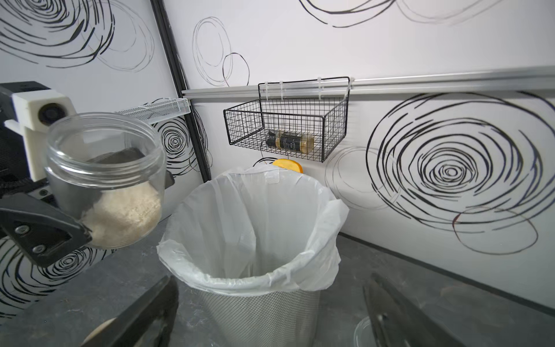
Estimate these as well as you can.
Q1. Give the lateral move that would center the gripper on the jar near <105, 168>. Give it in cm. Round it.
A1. left: 12cm

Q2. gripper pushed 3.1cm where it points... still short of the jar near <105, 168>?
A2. yes

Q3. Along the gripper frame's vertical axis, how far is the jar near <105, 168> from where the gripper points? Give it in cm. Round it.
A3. up: 3cm

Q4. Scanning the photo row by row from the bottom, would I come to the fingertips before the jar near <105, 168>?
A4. yes

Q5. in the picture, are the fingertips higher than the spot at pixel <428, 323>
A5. yes

